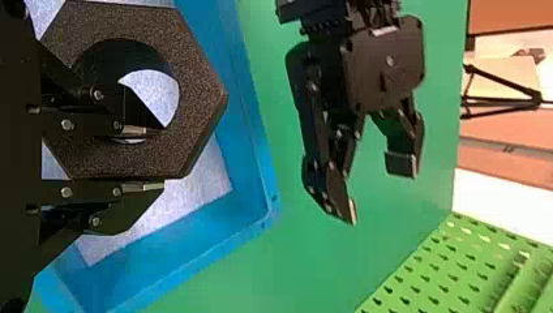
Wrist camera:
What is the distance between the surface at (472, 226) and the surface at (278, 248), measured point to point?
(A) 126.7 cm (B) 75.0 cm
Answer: B
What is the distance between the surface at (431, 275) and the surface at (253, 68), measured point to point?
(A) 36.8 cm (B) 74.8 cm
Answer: B
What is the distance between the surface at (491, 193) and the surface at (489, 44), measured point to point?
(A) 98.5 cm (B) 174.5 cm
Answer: B
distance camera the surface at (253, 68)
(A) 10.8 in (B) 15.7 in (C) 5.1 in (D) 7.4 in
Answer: B
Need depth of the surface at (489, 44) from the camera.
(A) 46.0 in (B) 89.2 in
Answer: B
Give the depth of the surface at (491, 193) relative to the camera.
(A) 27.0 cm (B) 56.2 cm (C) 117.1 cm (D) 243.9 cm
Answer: C
